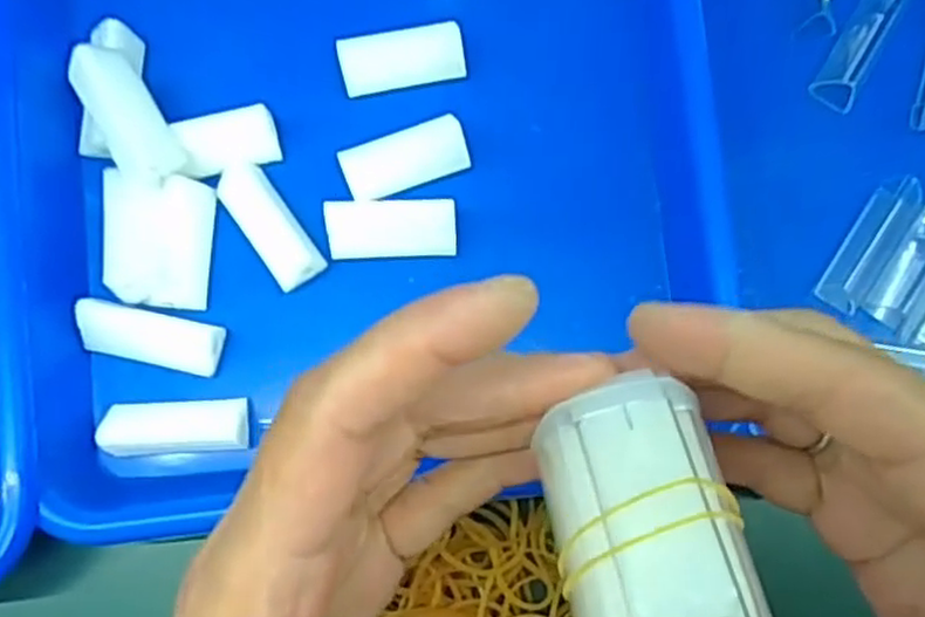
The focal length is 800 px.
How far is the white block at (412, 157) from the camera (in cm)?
29.5
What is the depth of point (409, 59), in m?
0.292
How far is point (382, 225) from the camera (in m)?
0.285
